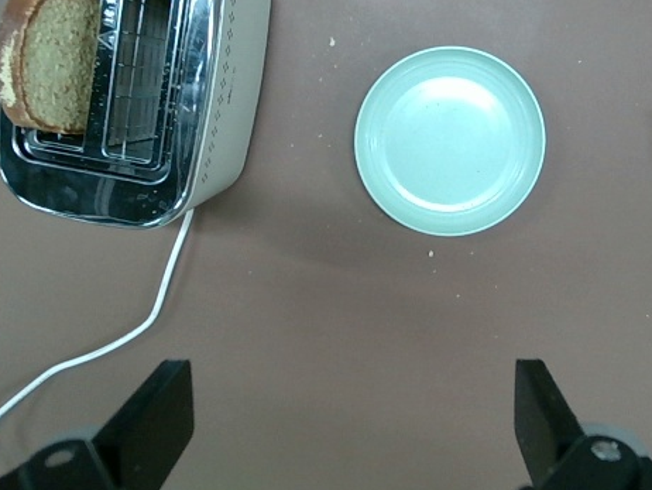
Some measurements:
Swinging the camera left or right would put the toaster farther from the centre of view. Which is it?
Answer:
right
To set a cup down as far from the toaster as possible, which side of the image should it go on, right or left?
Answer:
right
